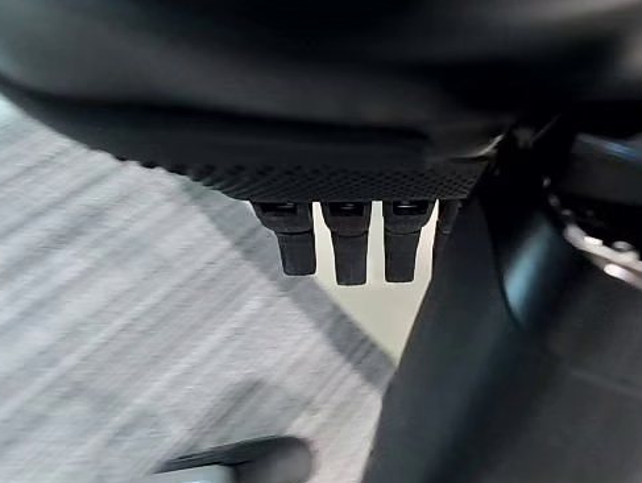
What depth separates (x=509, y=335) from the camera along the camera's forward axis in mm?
62

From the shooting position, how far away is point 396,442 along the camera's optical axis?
0.296ft

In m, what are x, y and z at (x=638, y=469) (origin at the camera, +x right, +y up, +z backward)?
(0.053, -0.039, -0.060)

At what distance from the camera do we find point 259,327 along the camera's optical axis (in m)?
0.601

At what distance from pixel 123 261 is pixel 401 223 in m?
0.547

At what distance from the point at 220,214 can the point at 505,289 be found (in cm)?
59.6

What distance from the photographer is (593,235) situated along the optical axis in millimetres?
58

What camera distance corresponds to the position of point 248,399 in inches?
22.71

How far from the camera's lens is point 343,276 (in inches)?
6.96

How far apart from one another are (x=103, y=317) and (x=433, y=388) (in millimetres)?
589

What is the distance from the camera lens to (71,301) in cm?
57.6

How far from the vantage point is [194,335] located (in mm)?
585

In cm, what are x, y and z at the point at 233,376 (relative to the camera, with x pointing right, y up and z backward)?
(-11.8, -18.8, -58.1)

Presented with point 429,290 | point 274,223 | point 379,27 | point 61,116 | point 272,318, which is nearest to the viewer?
point 379,27

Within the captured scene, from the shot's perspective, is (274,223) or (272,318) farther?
(272,318)

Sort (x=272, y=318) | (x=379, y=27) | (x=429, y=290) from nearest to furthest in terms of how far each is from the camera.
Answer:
(x=379, y=27)
(x=429, y=290)
(x=272, y=318)

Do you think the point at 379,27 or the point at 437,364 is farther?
the point at 437,364

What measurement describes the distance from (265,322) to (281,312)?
0.027 meters

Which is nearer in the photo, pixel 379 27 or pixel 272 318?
pixel 379 27

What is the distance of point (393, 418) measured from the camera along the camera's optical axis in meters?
0.092

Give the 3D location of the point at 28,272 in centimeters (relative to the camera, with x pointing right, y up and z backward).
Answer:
(-37.3, -4.0, -57.8)

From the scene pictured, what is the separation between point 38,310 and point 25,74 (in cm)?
60.9

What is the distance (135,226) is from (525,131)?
616 millimetres
